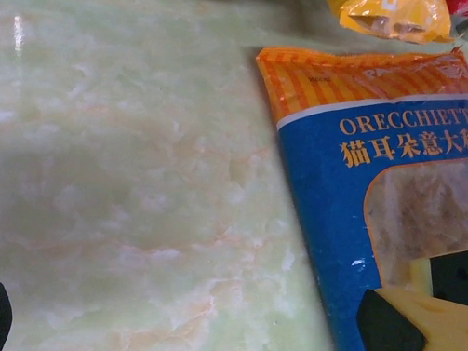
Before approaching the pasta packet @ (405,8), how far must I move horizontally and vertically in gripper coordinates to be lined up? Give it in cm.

Move 13.1cm to the right and 5.0cm up.

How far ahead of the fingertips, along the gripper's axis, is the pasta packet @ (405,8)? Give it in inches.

6.8in in the pointing direction.

